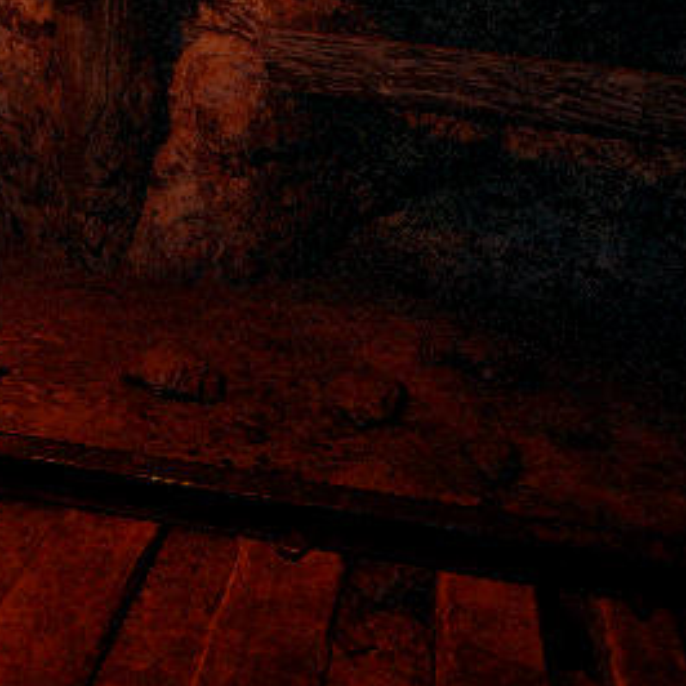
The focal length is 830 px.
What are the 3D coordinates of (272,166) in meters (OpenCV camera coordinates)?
(-0.29, -0.70, 3.30)

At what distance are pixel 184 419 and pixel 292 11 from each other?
1706 mm

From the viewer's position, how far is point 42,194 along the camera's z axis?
11.6 feet

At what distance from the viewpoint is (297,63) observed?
3.18m

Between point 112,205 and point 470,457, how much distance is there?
1703 millimetres

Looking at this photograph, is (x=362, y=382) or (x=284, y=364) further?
(x=284, y=364)

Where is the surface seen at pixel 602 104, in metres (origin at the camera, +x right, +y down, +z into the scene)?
(0.94, -0.87, 3.13)

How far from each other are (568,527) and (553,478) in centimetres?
79

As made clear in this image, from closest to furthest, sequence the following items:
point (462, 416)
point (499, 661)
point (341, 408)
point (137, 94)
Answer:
point (499, 661) < point (341, 408) < point (462, 416) < point (137, 94)

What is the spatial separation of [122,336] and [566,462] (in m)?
1.54

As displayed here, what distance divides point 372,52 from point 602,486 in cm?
177

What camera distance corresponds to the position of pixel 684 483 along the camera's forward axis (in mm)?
2628

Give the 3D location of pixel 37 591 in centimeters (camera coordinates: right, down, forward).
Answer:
(-60, 48, 156)

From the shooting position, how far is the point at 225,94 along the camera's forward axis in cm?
318

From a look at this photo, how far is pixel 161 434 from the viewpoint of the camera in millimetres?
2209

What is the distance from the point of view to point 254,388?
2630 millimetres

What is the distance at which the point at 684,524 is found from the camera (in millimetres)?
2433

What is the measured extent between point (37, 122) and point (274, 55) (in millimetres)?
1133

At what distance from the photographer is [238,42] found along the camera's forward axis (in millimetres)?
3151

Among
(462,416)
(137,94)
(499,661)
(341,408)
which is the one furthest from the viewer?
(137,94)

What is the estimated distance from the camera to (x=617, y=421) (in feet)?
9.65

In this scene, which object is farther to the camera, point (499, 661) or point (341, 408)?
point (341, 408)

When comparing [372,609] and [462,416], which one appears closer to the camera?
[372,609]
